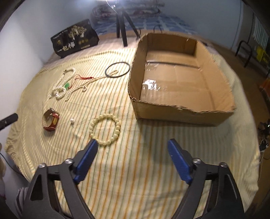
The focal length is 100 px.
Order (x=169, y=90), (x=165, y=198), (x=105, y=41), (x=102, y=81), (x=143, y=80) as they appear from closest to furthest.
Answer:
(x=165, y=198) → (x=169, y=90) → (x=143, y=80) → (x=102, y=81) → (x=105, y=41)

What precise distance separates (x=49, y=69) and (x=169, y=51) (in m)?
0.533

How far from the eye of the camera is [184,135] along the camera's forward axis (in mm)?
155

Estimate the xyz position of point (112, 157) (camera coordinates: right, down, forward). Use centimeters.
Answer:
(-3.3, 7.4, 15.5)

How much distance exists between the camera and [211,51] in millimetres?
289

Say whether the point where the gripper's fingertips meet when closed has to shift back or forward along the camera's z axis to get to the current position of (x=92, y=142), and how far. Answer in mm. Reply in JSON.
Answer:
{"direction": "back", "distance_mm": 32}

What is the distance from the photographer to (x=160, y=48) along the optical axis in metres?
0.277

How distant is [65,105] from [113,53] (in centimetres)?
22.6

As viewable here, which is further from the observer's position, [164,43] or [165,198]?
[164,43]

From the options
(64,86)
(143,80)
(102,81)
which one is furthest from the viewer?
(64,86)

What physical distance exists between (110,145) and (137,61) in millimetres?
165

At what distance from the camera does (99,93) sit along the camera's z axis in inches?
8.83

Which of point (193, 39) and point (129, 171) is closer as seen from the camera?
point (129, 171)

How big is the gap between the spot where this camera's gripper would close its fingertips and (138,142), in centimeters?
3.7

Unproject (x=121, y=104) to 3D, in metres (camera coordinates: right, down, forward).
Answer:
(-0.023, -0.014, 0.201)

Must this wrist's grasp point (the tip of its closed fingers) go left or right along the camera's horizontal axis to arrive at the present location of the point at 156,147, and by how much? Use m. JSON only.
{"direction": "right", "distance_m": 0.036}

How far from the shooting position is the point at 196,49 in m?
0.228

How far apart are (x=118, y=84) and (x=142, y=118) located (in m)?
0.107

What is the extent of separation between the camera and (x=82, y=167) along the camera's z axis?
0.067 meters

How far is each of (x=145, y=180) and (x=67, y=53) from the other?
1.959 ft

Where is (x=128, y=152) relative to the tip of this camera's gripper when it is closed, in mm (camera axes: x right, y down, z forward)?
(-8, 27, 28)

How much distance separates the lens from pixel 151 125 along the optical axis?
173 mm

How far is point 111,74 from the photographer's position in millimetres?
256

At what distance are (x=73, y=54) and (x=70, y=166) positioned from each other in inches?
20.64

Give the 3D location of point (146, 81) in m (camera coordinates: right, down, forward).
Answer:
(0.031, -0.067, 0.218)

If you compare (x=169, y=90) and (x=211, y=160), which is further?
(x=169, y=90)

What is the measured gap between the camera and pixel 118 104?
0.663ft
